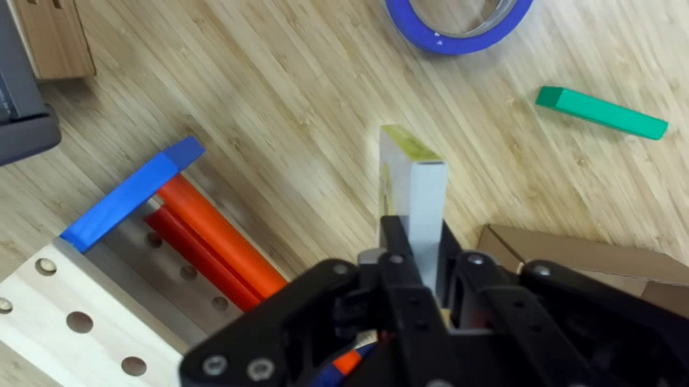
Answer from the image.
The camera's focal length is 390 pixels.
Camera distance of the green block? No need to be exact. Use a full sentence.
The range from the camera to the green block is 29 cm.
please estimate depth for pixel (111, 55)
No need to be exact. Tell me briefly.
The photo places pixel (111, 55) at a depth of 29 cm.
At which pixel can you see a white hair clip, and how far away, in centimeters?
I can't see the white hair clip here.
